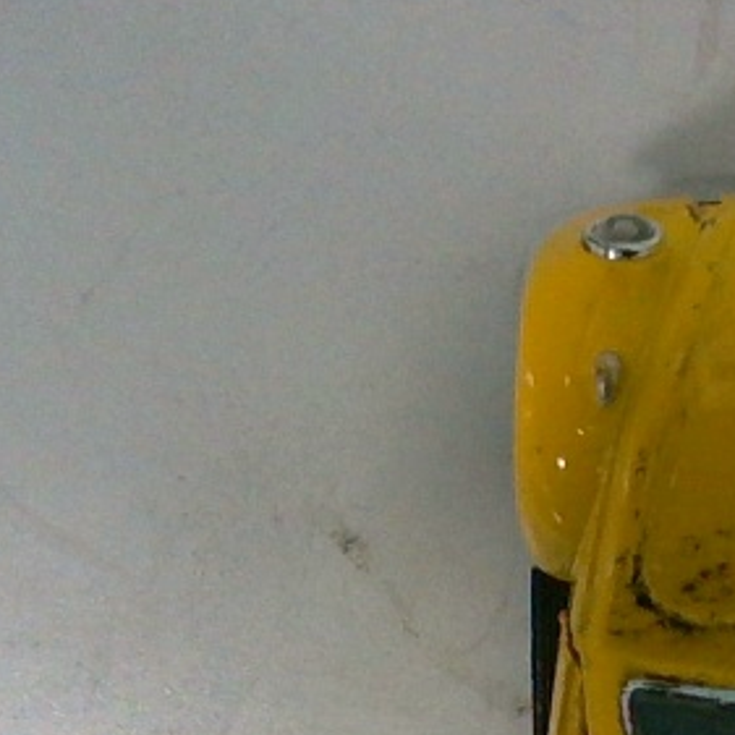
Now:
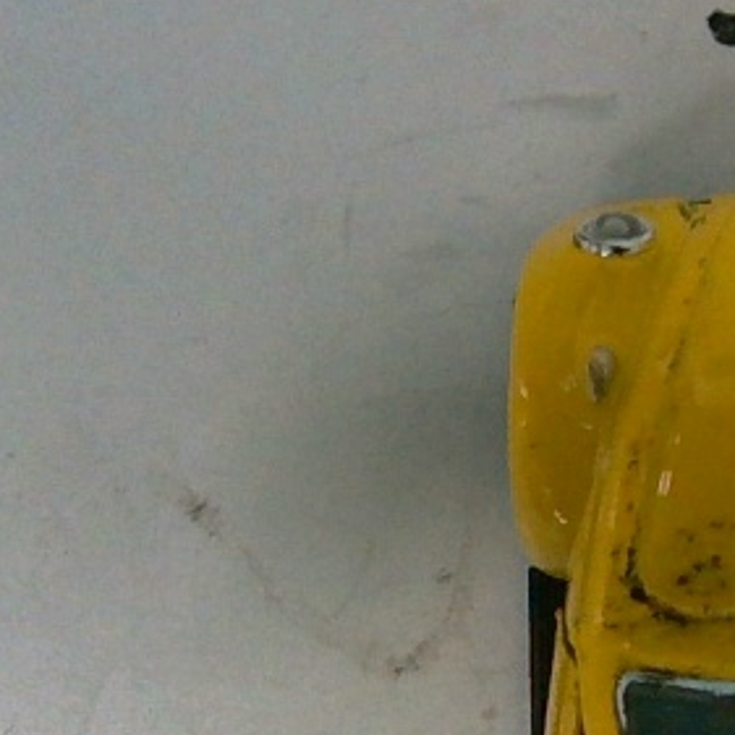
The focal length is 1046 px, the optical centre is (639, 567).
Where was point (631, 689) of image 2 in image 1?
moved
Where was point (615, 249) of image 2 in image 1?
moved
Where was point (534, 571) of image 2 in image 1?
on the gripper
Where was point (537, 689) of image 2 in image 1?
on the gripper
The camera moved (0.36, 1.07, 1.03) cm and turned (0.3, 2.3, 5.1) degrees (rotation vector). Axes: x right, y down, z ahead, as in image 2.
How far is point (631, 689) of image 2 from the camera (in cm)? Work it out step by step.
Match in image 1: it moved, so can't triangulate
Depth by eye ≈ 7.1 cm
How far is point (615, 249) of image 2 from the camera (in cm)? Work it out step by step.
Match in image 1: it moved, so can't triangulate
Depth by eye ≈ 7.9 cm
